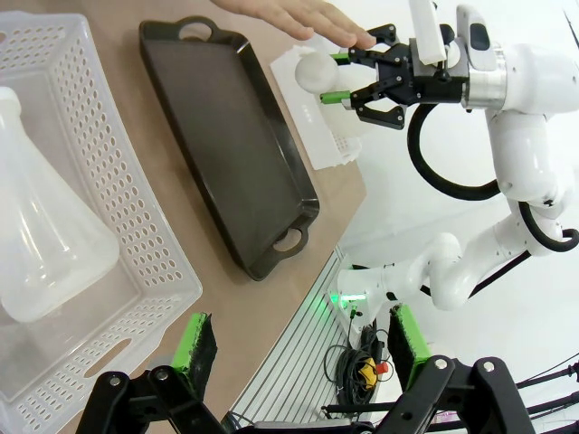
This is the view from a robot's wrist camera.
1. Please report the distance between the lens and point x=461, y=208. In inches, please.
I'd estimate 64.9 in.
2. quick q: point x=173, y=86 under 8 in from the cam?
no
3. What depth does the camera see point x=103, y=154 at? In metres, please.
Estimated at 0.255 m.
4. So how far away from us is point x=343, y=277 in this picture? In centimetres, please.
Roughly 104.2 cm.
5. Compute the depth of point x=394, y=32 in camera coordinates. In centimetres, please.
It's 35.1 cm away.
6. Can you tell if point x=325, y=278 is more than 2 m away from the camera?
no
